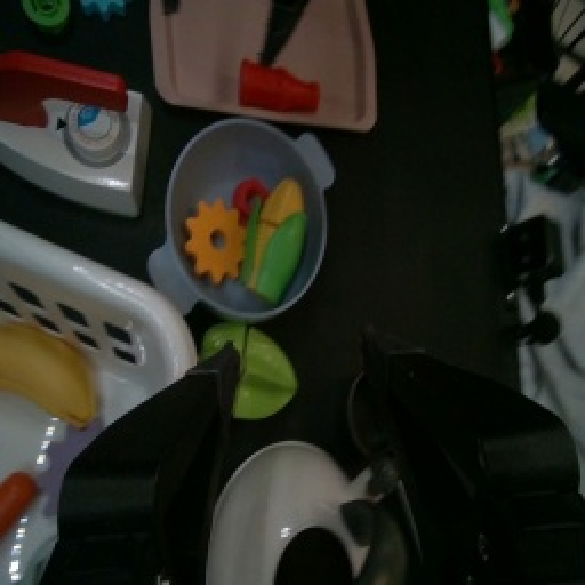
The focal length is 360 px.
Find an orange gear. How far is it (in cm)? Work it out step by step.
Pixel: (215, 241)
Edges: (188, 241), (243, 241)
Size in the image = 243 − 188 = 55 px
Real size ≈ 4.2 cm
Depth = focal length × real size / size in the image = 360 × 4.2 / 55 = 27.5 cm
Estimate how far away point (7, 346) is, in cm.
21.9
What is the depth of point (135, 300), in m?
0.167
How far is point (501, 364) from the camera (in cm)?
34.4
